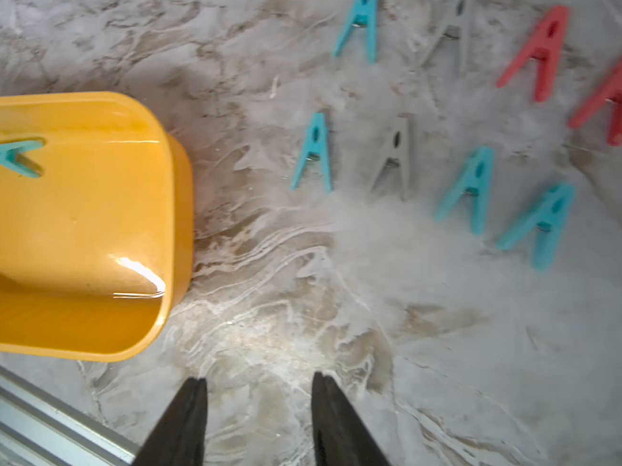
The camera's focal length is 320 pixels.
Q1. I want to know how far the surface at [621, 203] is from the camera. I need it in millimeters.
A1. 247 millimeters.

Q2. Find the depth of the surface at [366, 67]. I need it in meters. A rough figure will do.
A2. 0.24 meters.

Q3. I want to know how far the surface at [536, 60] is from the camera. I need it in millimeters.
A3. 238 millimeters.

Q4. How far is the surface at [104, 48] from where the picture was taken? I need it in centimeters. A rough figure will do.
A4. 24 centimeters.

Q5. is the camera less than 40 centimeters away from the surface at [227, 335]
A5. Yes.

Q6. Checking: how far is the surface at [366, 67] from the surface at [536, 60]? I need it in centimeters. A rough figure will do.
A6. 11 centimeters.

